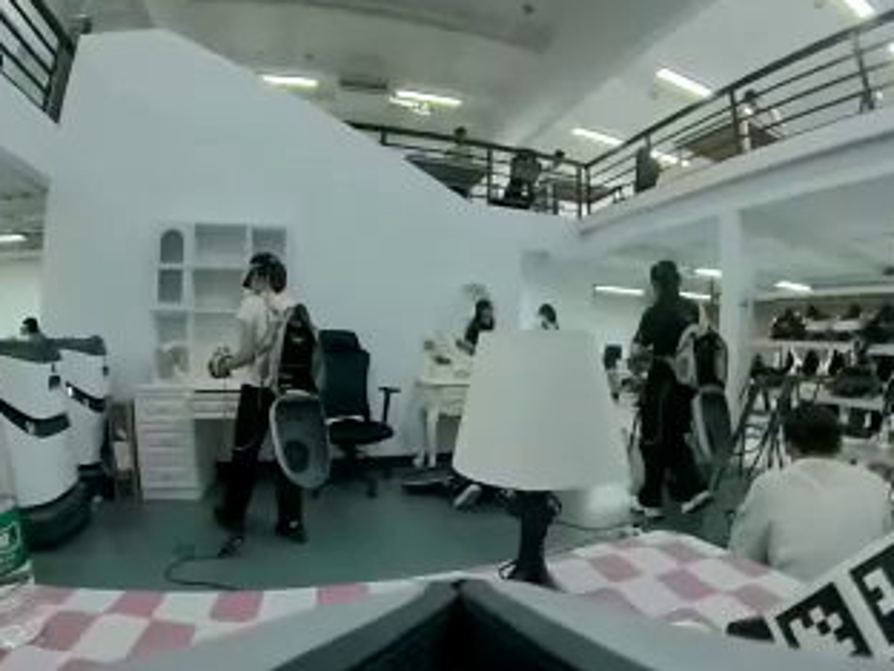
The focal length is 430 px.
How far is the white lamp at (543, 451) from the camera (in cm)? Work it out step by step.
Physical size ≈ 18.2 cm
Endpoints: (462, 472), (618, 433)
Size in the image = sqrt((618 - 462)^2 + (472 - 433)^2) = 161 px
Distance = focal length * physical size / size in the image = 430 * 18.2 / 161 = 48.6 cm
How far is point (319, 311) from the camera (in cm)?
320.7
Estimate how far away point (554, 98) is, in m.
6.33
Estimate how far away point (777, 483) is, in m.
1.05
